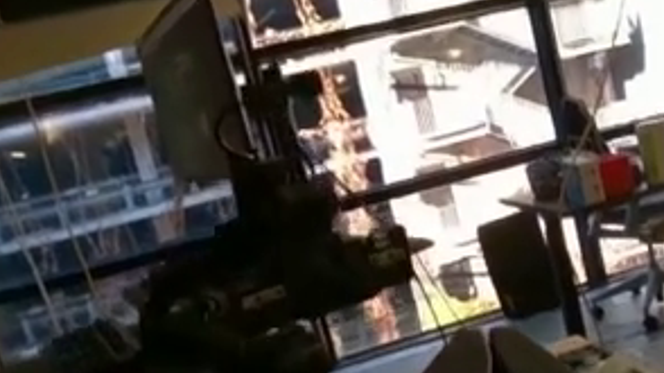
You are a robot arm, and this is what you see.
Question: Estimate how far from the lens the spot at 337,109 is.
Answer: 380 cm

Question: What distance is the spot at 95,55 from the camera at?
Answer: 362 cm

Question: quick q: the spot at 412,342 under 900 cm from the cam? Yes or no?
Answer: yes

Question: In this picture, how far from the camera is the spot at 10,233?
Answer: 370 cm

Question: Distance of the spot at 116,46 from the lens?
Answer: 362 cm

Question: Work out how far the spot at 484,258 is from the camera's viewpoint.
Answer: 361 cm

